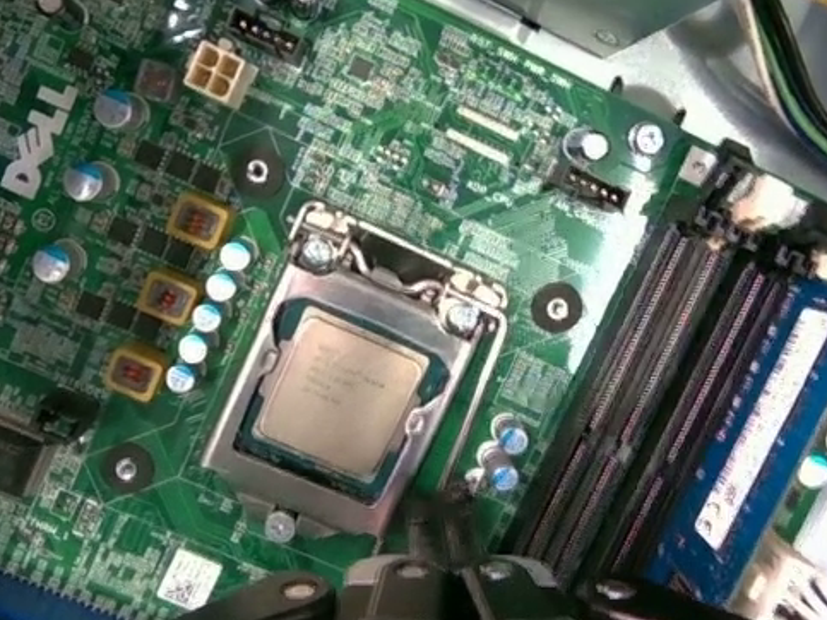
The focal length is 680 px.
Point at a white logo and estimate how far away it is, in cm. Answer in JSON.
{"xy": [21, 178], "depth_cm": 15.0}
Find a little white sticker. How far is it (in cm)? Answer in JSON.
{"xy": [192, 576], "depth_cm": 16.0}
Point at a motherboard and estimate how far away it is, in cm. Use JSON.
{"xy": [250, 256], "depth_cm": 15.2}
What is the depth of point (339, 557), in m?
0.161
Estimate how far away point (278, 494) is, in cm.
15.5
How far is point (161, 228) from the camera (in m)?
0.152
